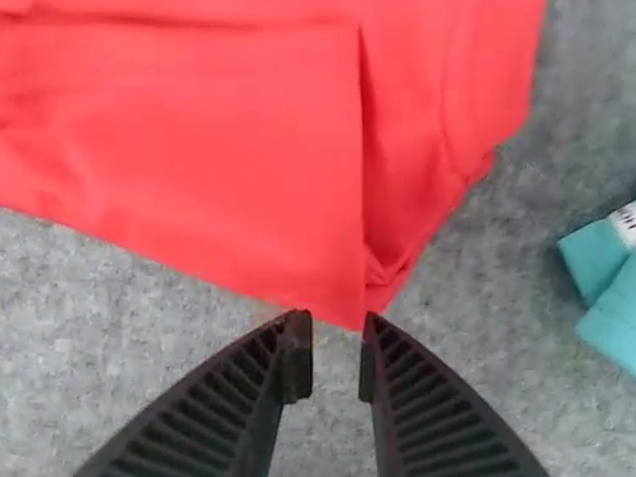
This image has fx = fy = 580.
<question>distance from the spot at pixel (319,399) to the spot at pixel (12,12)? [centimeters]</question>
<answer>Roughly 15.1 cm in a straight line.</answer>
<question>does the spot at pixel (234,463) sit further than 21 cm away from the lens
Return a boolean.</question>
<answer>False</answer>
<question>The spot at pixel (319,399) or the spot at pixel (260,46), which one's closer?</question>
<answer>The spot at pixel (260,46).</answer>
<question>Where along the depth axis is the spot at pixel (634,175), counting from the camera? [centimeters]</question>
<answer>19.5 cm or so.</answer>
